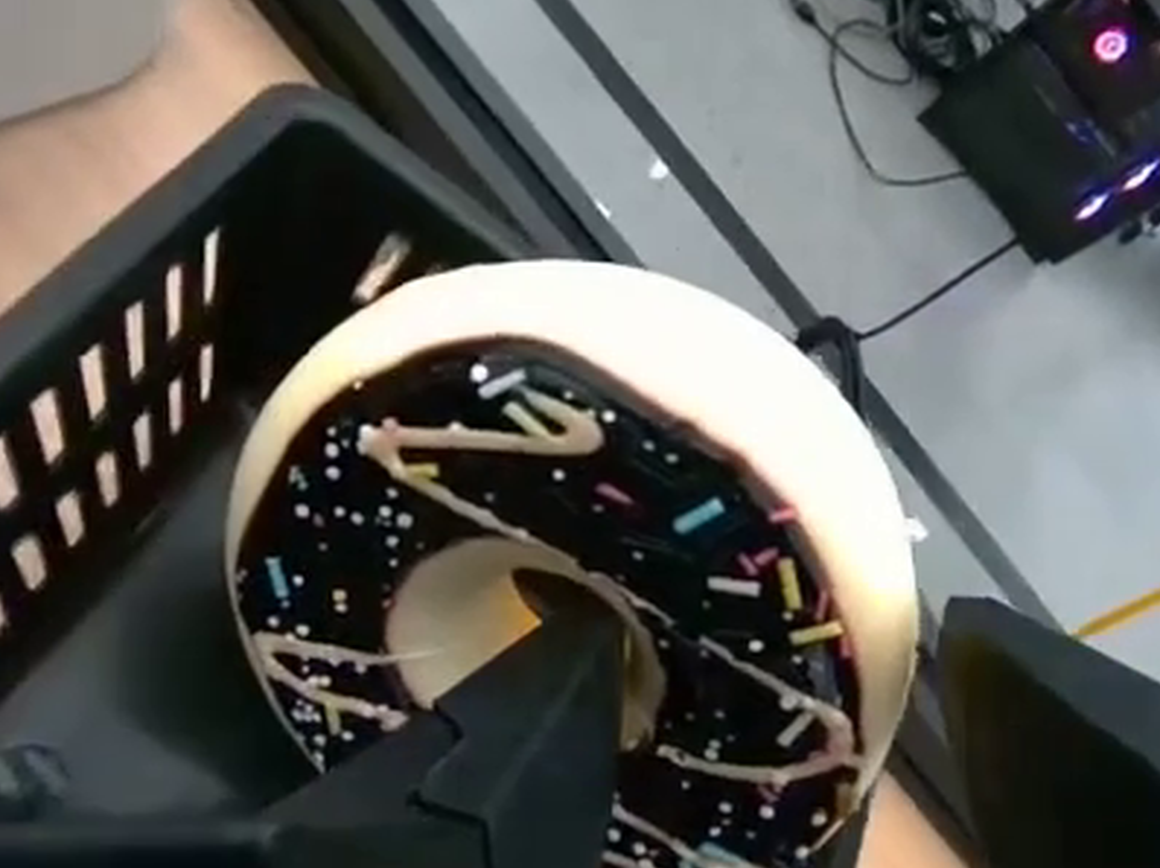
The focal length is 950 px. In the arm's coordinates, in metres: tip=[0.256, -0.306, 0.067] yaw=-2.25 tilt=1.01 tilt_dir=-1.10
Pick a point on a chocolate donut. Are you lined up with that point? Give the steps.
Chocolate donut: at (724, 601)
Spot straight below the gripper: (777, 626)
Error right in the image: about -0.012 m
Error up in the image: about -0.002 m
Image right, in the arm's axes = (cos(yaw), sin(yaw)) = (cos(-2.25), sin(-2.25)) = (-0.628, -0.778)
Image up, in the arm's axes = (-sin(yaw), cos(yaw)) = (0.778, -0.628)
Move = error right * image right + error up * image up = -0.012 * (-0.628, -0.778) + (-0.002) * (0.778, -0.628) = (0.006, 0.011) m
New position = tip + move = (0.256, -0.306) + (0.006, 0.011) = (0.262, -0.295) m
Length of the move = sqrt(0.006^2 + 0.011^2) = 0.013 m
Lined up (within 0.02 m)? 0.013 < 0.02, so yes
